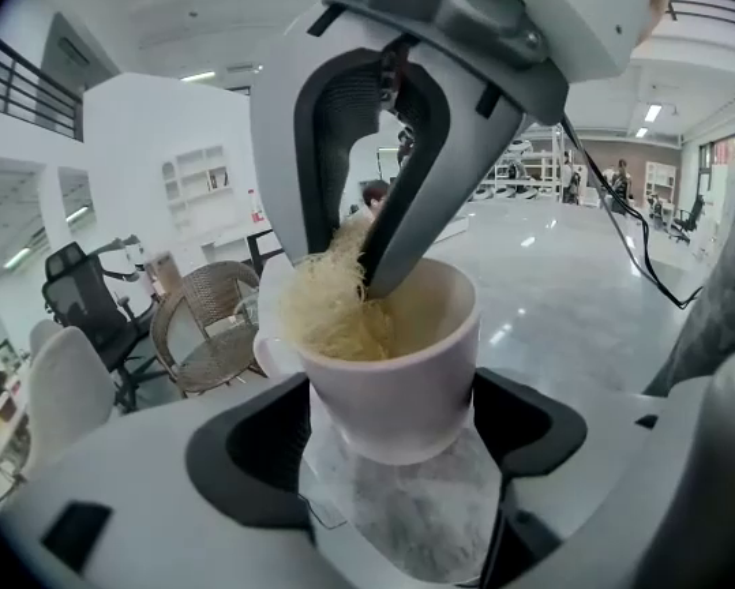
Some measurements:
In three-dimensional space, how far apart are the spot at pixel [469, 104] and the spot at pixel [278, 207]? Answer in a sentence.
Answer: The distance from the spot at pixel [469, 104] to the spot at pixel [278, 207] is 8.6 centimetres.
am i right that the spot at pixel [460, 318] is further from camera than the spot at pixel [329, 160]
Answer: no
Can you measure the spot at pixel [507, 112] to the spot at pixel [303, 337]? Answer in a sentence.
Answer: The distance of the spot at pixel [507, 112] from the spot at pixel [303, 337] is about 12.0 centimetres.
